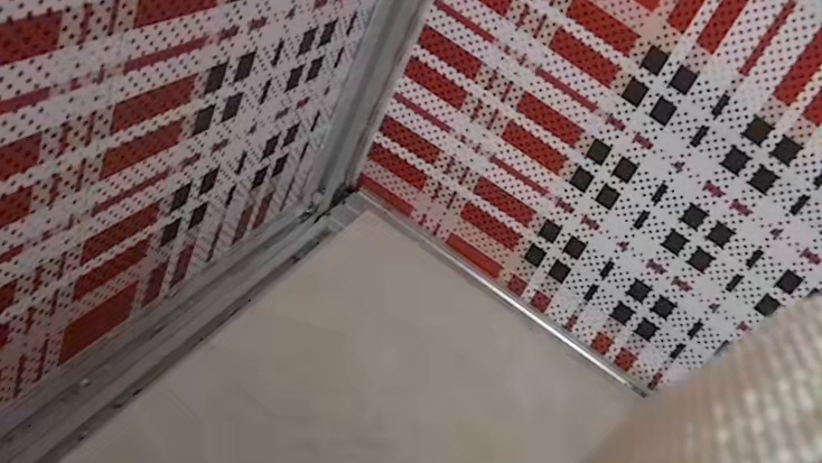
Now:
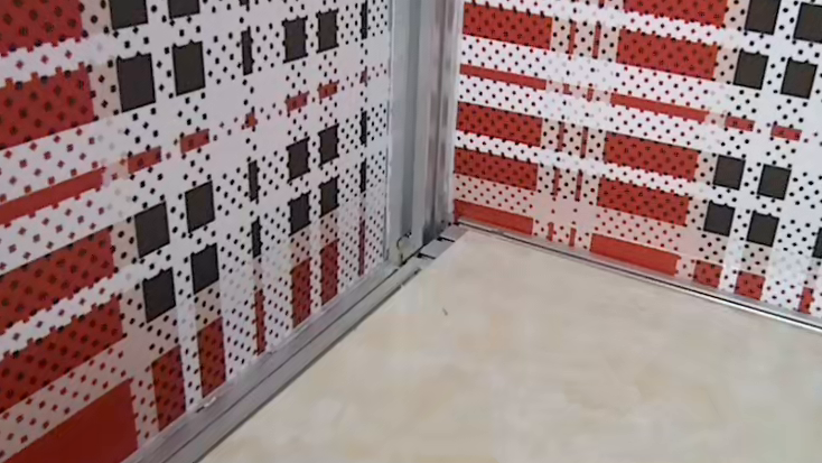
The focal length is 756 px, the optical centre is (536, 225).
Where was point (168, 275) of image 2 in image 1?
[183, 207]
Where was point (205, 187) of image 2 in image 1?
[216, 171]
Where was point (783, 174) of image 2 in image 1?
[581, 245]
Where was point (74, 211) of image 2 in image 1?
[150, 192]
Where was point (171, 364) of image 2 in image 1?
[161, 270]
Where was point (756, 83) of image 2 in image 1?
[582, 188]
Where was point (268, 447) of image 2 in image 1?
[230, 353]
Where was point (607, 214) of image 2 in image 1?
[465, 224]
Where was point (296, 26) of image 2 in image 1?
[298, 70]
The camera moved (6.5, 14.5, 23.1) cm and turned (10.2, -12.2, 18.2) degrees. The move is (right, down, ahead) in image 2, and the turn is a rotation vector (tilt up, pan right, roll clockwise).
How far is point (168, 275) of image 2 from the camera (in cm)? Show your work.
Match in image 1: (183, 207)
Lens distortion: small
With the camera's turn undone = (183, 207) rotated by (-10.2, 12.2, -18.2) degrees = (388, 419)
Disparity in x = 388 - 168 = 220 px
Pixels from centre = 388 - 536 = -148 px
Depth = (focal length * move right - pixels from centre * move ahead) / disparity = (756 * 6.5 - (-148) * 23.1) / 220 = (4914 - (-3418.8)) / 220 = 8332.8 / 220 = 37.9 cm
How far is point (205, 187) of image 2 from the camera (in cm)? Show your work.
Match in image 1: (216, 171)
Lens distortion: small
With the camera's turn undone = (216, 171) rotated by (-10.2, 12.2, -18.2) degrees = (407, 377)
Disparity in x = 407 - 205 = 202 px
Pixels from centre = 407 - 536 = -129 px
Depth = (focal length * move right - pixels from centre * move ahead) / disparity = (756 * 6.5 - (-129) * 23.1) / 202 = (4914 - (-2979.9)) / 202 = 7893.9 / 202 = 39.1 cm
